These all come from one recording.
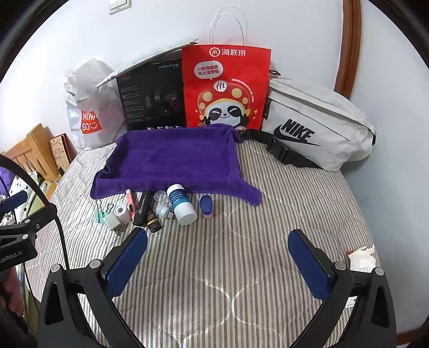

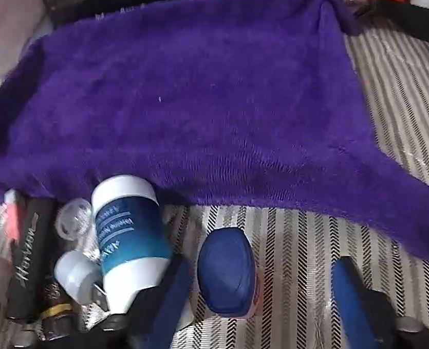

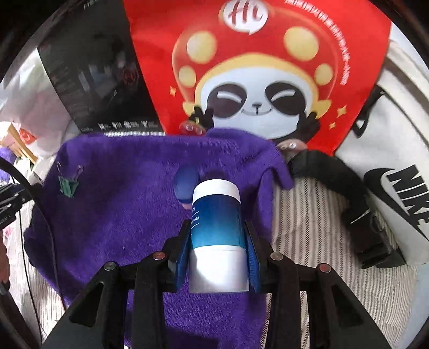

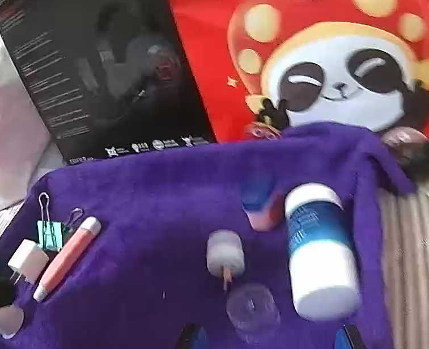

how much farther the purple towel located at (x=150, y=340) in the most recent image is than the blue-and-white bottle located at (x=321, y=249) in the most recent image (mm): 26
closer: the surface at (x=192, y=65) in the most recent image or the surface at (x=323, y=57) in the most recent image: surface at (x=323, y=57) in the most recent image
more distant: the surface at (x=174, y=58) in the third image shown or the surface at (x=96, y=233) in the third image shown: surface at (x=96, y=233) in the third image shown
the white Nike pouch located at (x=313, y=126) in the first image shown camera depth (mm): 351
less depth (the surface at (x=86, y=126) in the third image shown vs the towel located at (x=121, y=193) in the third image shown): towel located at (x=121, y=193) in the third image shown
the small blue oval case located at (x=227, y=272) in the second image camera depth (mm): 117
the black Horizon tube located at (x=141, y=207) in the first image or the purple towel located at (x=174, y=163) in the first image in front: black Horizon tube
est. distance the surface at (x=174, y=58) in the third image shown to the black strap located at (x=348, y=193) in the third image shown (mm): 228
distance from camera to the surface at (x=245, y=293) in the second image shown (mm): 112
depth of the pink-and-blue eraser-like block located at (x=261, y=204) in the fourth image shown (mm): 219
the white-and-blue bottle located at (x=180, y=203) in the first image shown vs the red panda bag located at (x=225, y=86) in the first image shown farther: red panda bag
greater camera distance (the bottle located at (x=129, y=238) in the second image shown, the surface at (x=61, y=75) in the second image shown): surface at (x=61, y=75) in the second image shown
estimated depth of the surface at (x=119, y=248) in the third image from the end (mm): 132
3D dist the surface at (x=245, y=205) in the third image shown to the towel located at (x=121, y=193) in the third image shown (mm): 142
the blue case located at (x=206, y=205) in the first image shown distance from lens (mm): 283
